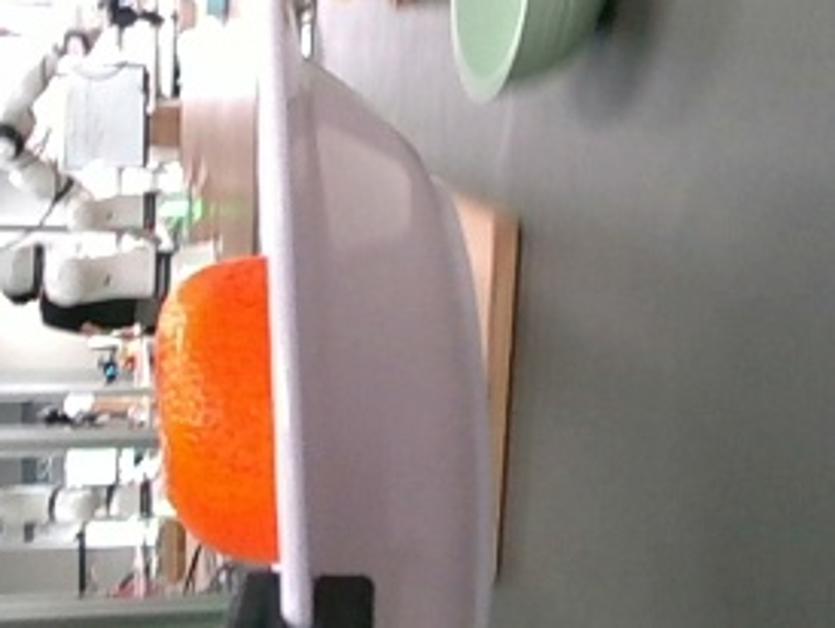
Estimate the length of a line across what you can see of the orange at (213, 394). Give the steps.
Real span ~ 5.8 cm
Opposite edges: (209, 268), (220, 551)
Span in the image = sqrt((220 - 209)**2 + (551 - 268)**2) = 283 px
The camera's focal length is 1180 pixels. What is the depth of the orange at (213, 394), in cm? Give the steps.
Distance from the camera = focal length * real span / span in the image = 1180 * 5.8 / 283 = 24.2 cm
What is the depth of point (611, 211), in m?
0.591
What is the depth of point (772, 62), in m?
0.448
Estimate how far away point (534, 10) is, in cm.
55.9
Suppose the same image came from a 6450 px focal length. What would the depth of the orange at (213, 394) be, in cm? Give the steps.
Distance from the camera = focal length * real span / span in the image = 6450 * 5.8 / 283 = 132.2 cm
